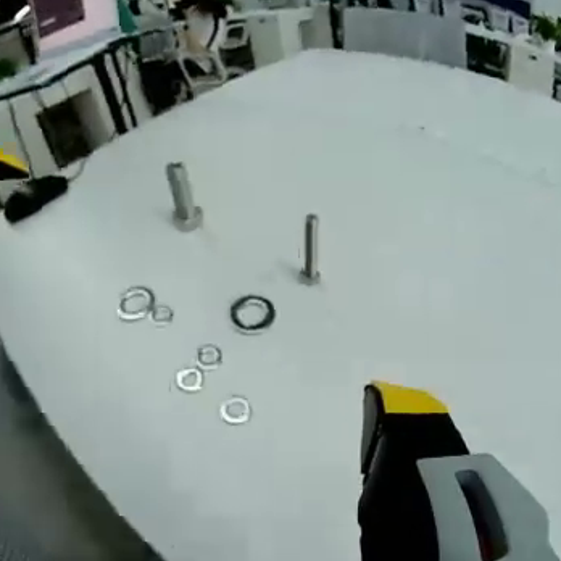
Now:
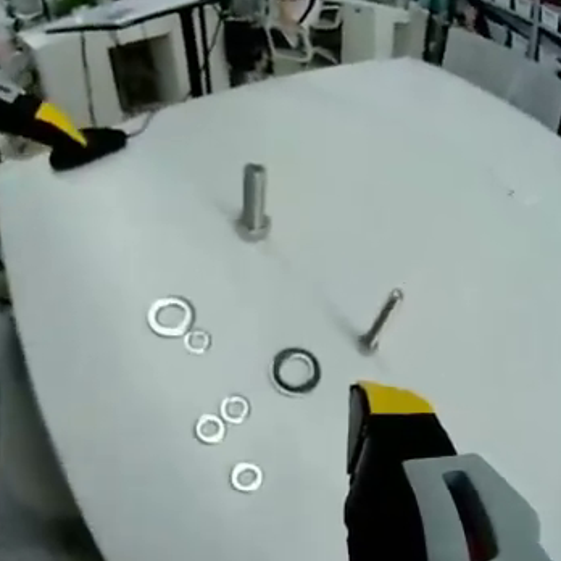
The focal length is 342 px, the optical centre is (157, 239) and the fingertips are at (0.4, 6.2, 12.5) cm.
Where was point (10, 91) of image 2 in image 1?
out of view
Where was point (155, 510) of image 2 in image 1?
[157, 460]
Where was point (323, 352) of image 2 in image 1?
[270, 292]
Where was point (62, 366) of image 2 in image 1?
[50, 367]
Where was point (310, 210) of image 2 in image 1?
[235, 193]
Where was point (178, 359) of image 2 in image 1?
[147, 334]
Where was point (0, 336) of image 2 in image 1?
out of view
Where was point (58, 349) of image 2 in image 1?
[44, 355]
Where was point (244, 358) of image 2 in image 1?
[204, 316]
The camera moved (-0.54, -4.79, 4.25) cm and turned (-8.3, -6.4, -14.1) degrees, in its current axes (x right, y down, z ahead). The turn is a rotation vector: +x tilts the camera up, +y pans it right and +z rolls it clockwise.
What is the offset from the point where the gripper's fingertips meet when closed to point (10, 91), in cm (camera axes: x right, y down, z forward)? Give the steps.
In image 1: out of view, so can't triangulate
Depth ≈ 23.6 cm
Right of the camera ≈ -11.7 cm
Down from the camera ≈ -11.8 cm
From the fingertips = (right, down, depth) - fingertips = (-11.7, -11.8, 23.6) - (0.4, 6.2, 12.5) = (-12.1, -18.0, 11.1) cm
Would the fingertips close on that exact spot? no
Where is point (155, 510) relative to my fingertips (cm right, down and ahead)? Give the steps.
In image 1: (157, 460)
Lens distortion: too large to triangulate
Depth ≈ 15.3 cm
Right of the camera ≈ -0.1 cm
Down from the camera ≈ 15.8 cm
From the fingertips = (right, down, depth) - fingertips = (-0.1, 15.8, 15.3) - (0.4, 6.2, 12.5) = (-0.5, 9.6, 2.8) cm
Would the fingertips close on that exact spot? no
